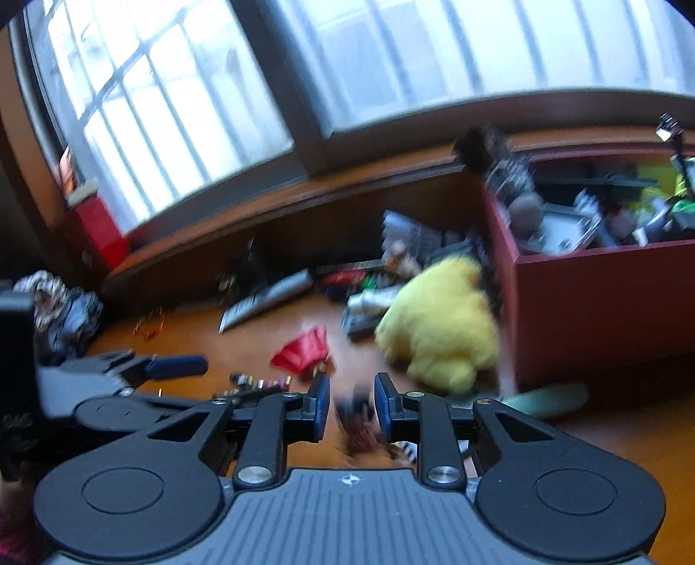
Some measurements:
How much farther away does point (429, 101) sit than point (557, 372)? 0.28 m
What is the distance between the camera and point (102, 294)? 0.61 m
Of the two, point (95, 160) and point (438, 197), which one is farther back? point (95, 160)
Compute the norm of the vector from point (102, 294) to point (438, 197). 0.76 m
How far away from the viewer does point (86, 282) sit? 0.65 m
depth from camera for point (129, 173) 0.67 m
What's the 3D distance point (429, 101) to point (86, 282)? 0.90 m
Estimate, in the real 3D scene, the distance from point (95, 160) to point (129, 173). 0.16 m
